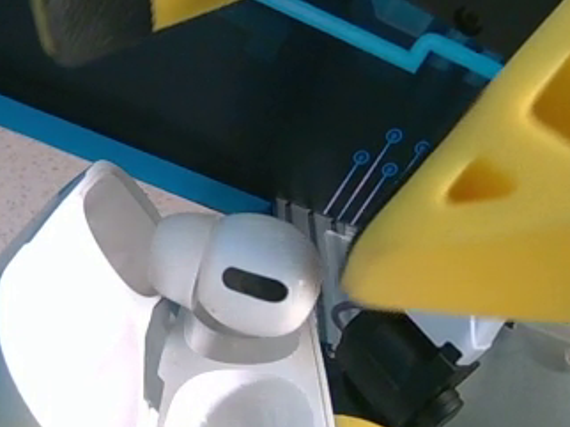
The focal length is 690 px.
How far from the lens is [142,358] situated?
0.076 metres

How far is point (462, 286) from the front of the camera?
0.082m

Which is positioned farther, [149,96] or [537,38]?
[149,96]

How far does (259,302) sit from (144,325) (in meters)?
0.014

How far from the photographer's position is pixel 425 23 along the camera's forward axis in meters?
0.684

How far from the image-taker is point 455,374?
457 millimetres

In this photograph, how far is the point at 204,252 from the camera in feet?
0.271

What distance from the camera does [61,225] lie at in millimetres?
75

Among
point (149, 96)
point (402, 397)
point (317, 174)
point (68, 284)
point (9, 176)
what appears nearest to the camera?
point (68, 284)

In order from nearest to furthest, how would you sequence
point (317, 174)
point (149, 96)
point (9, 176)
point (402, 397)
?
point (402, 397), point (9, 176), point (149, 96), point (317, 174)

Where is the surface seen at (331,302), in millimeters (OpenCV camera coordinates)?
(44, 86, 677)

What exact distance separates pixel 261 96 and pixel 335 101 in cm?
7.8

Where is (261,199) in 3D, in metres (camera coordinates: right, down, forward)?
(-0.029, -0.016, 0.796)

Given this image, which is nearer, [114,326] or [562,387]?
[114,326]

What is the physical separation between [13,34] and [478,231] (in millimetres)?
693

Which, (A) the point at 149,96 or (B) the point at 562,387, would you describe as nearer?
(A) the point at 149,96

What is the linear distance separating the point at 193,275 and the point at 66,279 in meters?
0.016

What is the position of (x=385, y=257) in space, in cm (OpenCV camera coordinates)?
(1.1, 0.5, 7.6)

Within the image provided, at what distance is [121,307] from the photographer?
0.254 feet

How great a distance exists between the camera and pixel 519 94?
0.075 m

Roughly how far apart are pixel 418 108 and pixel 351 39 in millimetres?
108

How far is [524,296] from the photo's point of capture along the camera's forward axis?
86 mm
